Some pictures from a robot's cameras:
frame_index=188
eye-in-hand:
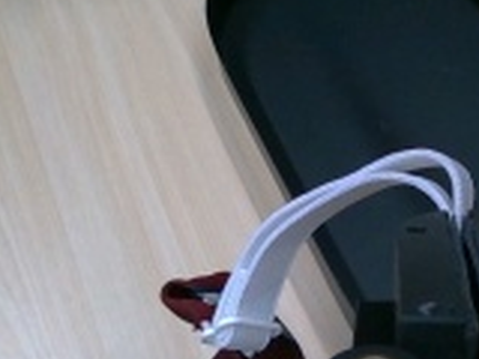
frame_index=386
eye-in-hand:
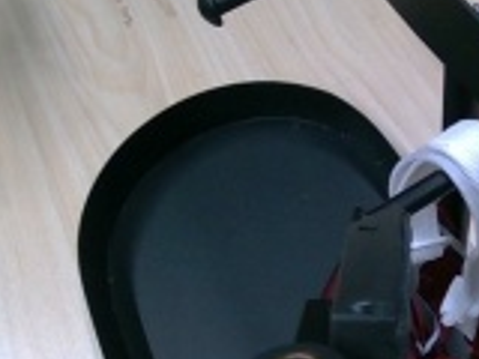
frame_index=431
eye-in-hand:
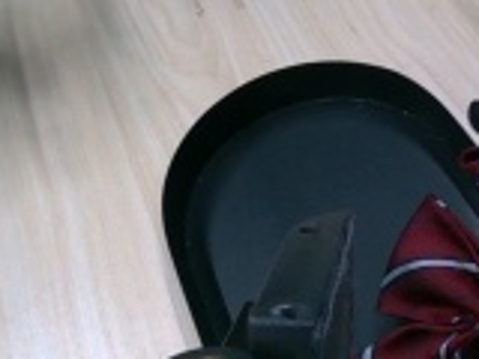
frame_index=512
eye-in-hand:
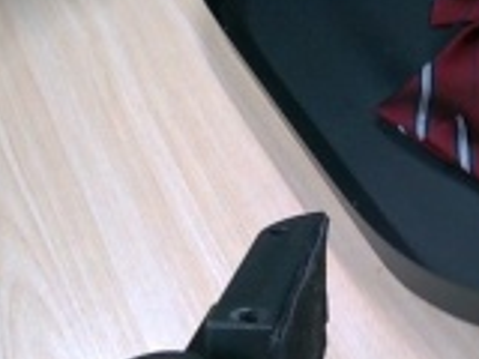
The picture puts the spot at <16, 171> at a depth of 33 cm.
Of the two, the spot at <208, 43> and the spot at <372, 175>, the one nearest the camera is the spot at <372, 175>.
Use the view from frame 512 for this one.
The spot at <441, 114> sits 25 cm from the camera.
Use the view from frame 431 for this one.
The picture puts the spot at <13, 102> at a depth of 45 cm.
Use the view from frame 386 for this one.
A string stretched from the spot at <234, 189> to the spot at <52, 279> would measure 10 cm.
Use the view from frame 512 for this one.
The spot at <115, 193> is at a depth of 30 cm.
